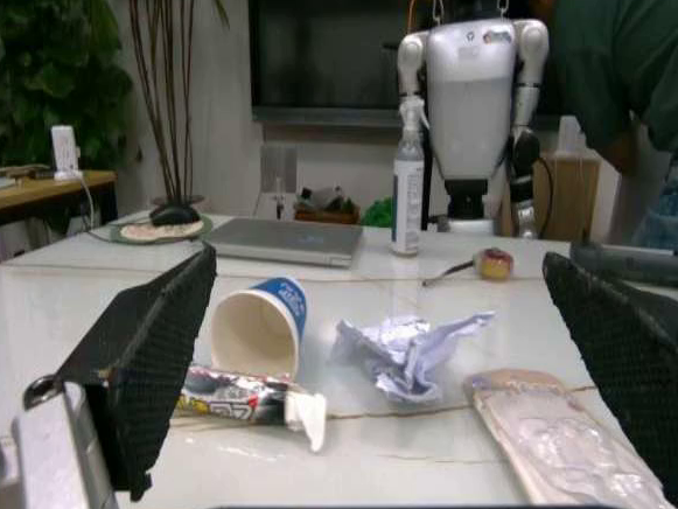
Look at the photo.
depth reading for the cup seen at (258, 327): 38.1 centimetres
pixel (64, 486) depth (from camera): 5.7 centimetres
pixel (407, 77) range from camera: 96.3 centimetres
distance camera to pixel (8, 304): 54.0 centimetres
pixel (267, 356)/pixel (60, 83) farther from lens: pixel (60, 83)
